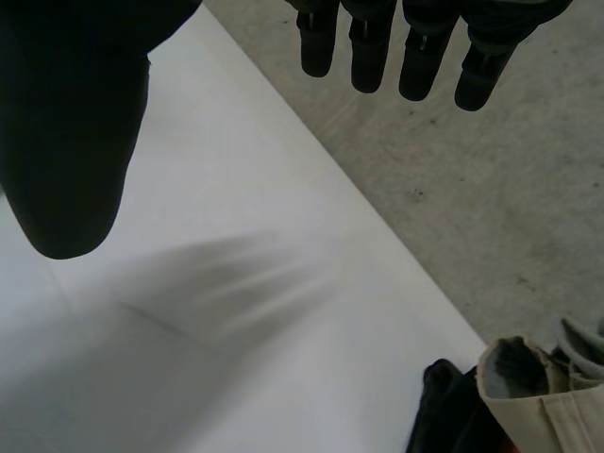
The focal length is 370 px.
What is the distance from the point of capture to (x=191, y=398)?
0.188m

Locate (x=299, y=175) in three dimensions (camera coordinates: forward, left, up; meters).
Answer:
(0.500, -0.001, 0.065)

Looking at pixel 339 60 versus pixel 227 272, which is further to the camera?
pixel 339 60

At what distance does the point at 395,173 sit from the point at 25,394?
58.7cm

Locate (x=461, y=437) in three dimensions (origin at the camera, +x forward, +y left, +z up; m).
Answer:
(0.243, -0.108, -0.142)

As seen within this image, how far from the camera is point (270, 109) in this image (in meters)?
0.616

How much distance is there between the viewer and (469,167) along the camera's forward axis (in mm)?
583

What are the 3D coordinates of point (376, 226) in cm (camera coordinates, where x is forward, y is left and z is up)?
(59.5, -12.3, -0.6)

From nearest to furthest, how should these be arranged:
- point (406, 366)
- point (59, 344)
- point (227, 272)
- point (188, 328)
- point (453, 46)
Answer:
point (59, 344) → point (188, 328) → point (227, 272) → point (406, 366) → point (453, 46)

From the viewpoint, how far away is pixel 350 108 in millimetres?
670

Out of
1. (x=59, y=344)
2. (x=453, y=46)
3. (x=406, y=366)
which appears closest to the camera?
(x=59, y=344)

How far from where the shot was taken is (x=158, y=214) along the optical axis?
25.9cm

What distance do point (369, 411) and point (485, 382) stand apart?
0.093m

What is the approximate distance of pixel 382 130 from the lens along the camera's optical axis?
645 millimetres

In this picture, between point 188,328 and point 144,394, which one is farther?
point 188,328

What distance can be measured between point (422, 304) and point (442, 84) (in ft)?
1.144

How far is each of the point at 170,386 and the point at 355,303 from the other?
0.224m

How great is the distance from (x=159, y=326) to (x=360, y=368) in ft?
0.571

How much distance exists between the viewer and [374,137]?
2.144 feet

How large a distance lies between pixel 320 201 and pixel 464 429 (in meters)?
0.304

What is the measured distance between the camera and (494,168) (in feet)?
1.857

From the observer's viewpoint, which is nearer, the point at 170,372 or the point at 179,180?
the point at 170,372

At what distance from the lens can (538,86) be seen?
0.529 metres
